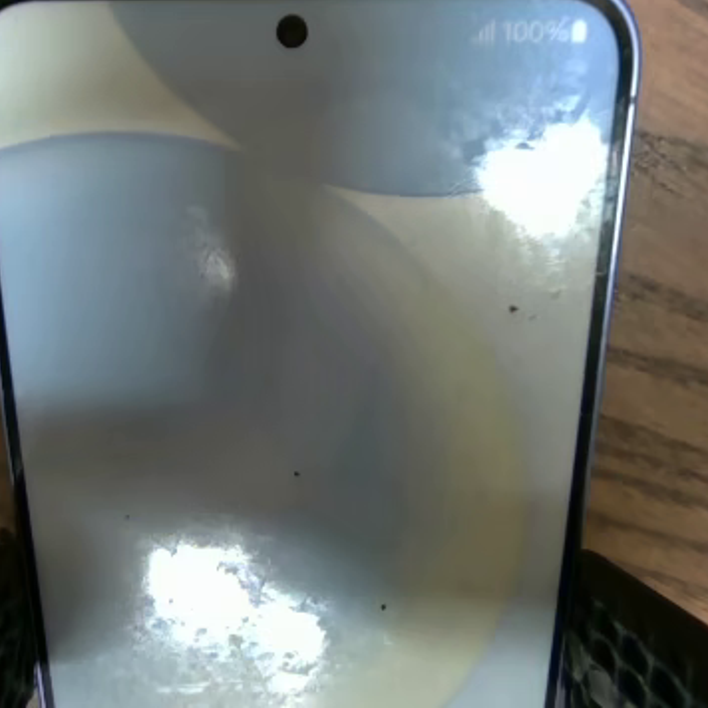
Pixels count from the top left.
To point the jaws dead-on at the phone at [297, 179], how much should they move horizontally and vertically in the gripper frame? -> Left by 0.0in, up by 2.2in.
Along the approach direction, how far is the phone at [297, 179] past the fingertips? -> 0.2in.
